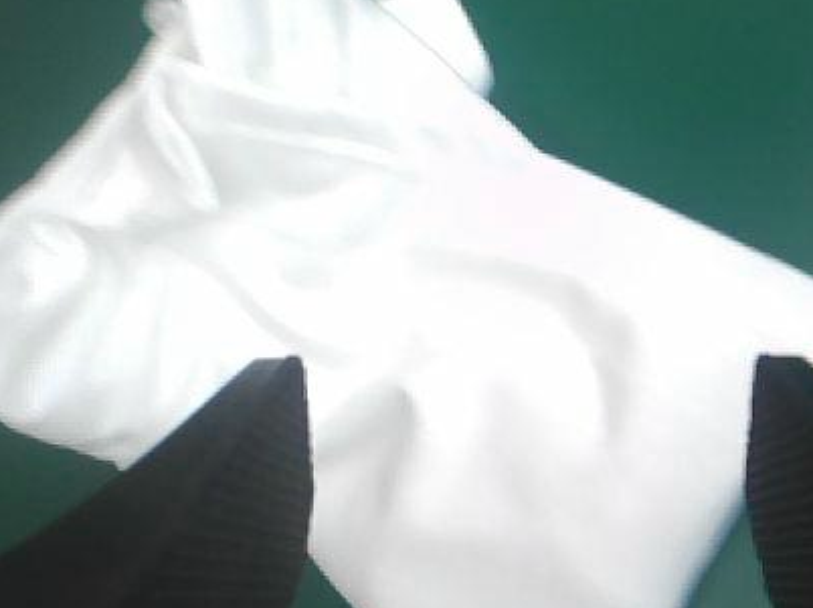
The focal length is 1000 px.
Prompt: sideways move needed to align with the T-shirt located at x=413, y=336?
Response: 3 centimeters to the left

Prompt: In the approach direction, what's the distance between the fingertips and the T-shirt located at x=413, y=336?
Response: 18 centimeters

